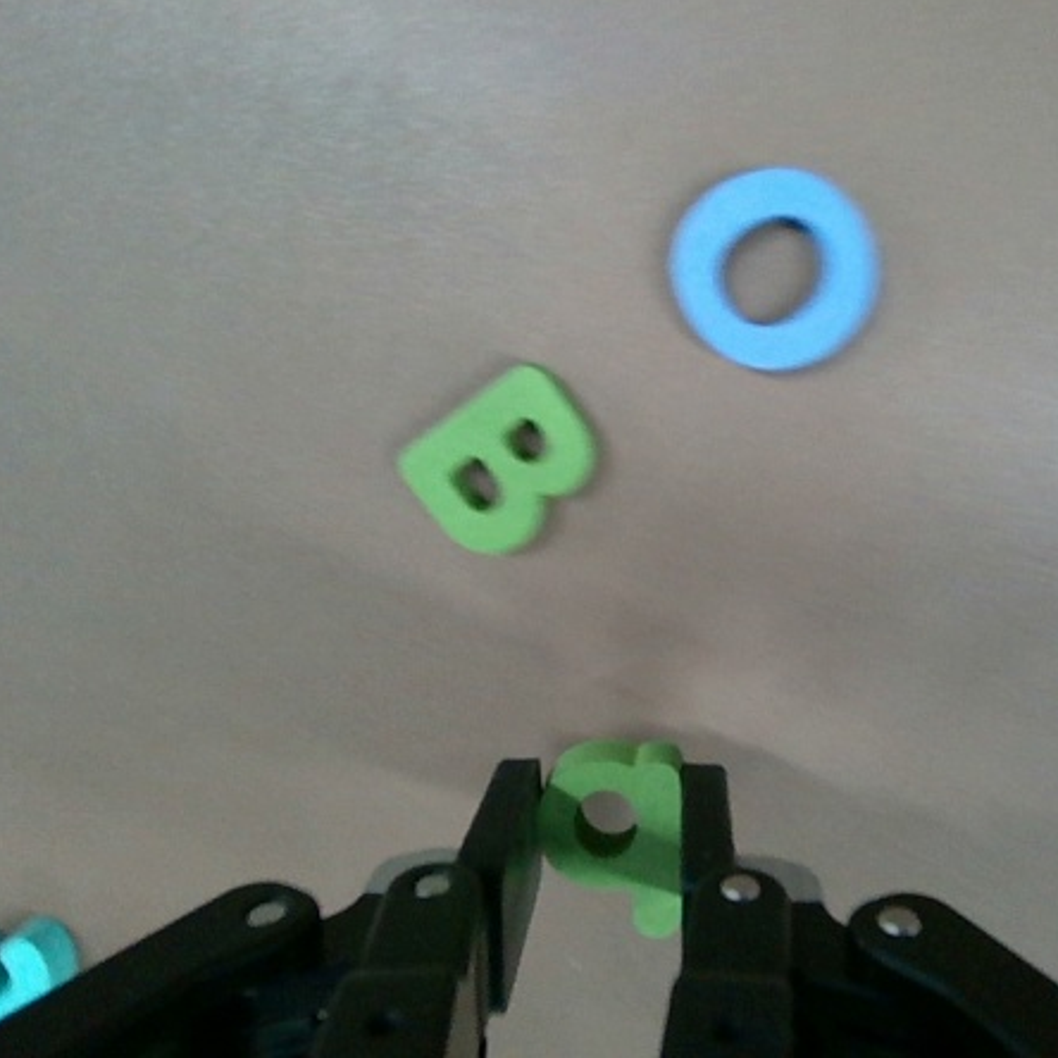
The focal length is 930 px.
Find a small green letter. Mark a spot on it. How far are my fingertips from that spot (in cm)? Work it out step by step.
Where the fingertips would meet: at (609, 845), depth ≈ 16.4 cm
Small green letter: at (513, 449), depth ≈ 16.3 cm
Ahead = object depth - fingertip depth = 16.3 - 16.4 = -0.1 cm
Right of the fingertips ≈ -1.7 cm
Down from the fingertips ≈ -7.1 cm
Straight-line distance = √(ahead² + right² + down²) = √((-0.1)² + (-1.7)² + (-7.1)²) = 7.3 cm
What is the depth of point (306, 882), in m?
0.184
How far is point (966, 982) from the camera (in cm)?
9.8
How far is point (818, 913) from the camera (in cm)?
12.1
